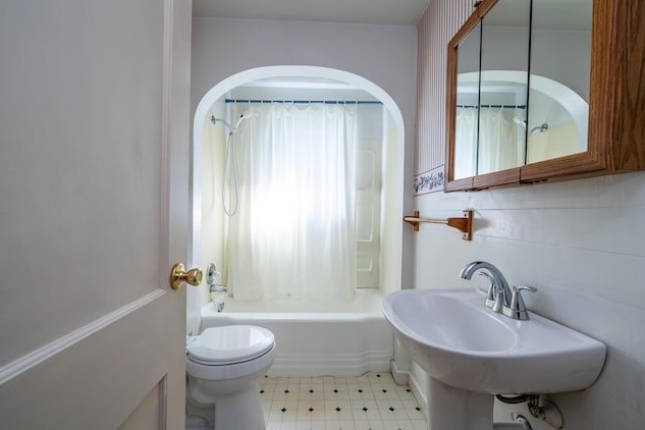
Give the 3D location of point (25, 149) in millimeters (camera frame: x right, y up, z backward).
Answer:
(-330, 73, -320)

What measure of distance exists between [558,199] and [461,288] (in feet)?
1.67

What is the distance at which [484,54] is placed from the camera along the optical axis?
1.10m

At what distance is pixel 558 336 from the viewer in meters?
0.72

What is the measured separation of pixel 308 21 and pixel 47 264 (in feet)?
6.33

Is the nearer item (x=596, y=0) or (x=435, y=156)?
(x=596, y=0)

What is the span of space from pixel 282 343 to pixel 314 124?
5.83 feet

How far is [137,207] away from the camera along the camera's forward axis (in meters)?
0.53

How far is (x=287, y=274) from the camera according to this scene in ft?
8.34

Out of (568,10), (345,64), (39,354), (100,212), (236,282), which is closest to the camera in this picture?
(39,354)

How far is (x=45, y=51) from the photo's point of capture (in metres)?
0.34

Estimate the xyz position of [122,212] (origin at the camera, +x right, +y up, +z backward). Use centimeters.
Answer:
(-34, 0, -49)

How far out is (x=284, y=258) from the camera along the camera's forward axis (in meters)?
2.54

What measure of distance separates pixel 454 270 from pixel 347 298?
51.8 inches

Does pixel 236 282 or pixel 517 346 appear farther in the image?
pixel 236 282

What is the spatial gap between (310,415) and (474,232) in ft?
4.36

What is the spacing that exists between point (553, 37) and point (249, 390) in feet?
5.86

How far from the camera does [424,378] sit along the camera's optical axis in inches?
63.6

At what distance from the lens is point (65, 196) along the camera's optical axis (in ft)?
1.22

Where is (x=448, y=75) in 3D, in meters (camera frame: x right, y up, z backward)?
(0.58, 0.64, -1.31)

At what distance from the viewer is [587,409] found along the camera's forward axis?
71cm

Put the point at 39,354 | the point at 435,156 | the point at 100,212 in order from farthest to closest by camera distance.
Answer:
the point at 435,156
the point at 100,212
the point at 39,354

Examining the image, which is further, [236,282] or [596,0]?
[236,282]
